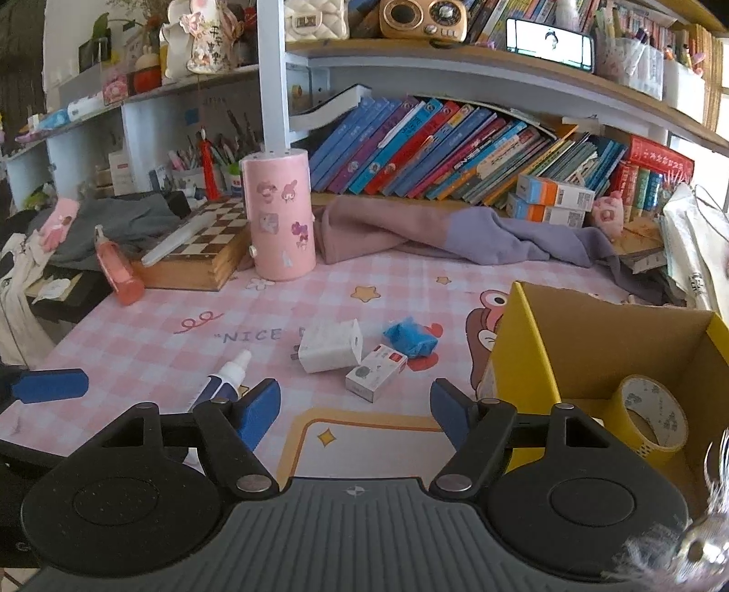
Q1. Camera distance of pixel column 520, row 186?
Options: 50.8 cm | 29.4 cm
A1. 50.8 cm

Q2. Could you estimate how far pixel column 167, row 398 is from the camera?
Options: 27.3 cm | 13.2 cm
A2. 27.3 cm

Q3. How distant is the yellow box seen at column 523, row 364 from pixel column 536, row 216?
Options: 43.9 cm | 17.3 cm | 10.9 cm | 27.5 cm
A3. 43.9 cm

Q4. camera to the yellow box seen at column 523, row 364 distance pls
Options: 25.2 cm | 8.6 cm | 12.3 cm | 17.6 cm
A4. 17.6 cm

Q5. the depth at pixel column 523, row 75?
Options: 43.5 cm | 73.8 cm
A5. 43.5 cm

Q6. Which sits further from the lens, pixel column 536, row 216 or pixel column 275, row 358?
Options: pixel column 275, row 358 | pixel column 536, row 216
A6. pixel column 536, row 216

Q7. Next, the distance between pixel column 436, row 361 and pixel column 523, row 75.
Options: 30.0 cm | 51.1 cm
A7. 51.1 cm

